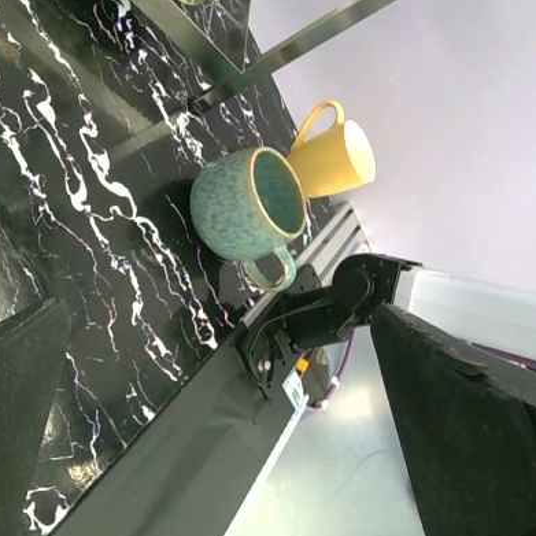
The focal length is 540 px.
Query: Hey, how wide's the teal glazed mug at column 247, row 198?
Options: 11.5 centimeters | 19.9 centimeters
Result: 11.5 centimeters
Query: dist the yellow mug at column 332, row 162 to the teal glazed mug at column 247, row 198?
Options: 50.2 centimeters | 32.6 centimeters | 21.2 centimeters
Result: 21.2 centimeters
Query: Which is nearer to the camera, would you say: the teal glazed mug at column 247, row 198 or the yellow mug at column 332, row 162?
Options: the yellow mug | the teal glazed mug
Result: the teal glazed mug
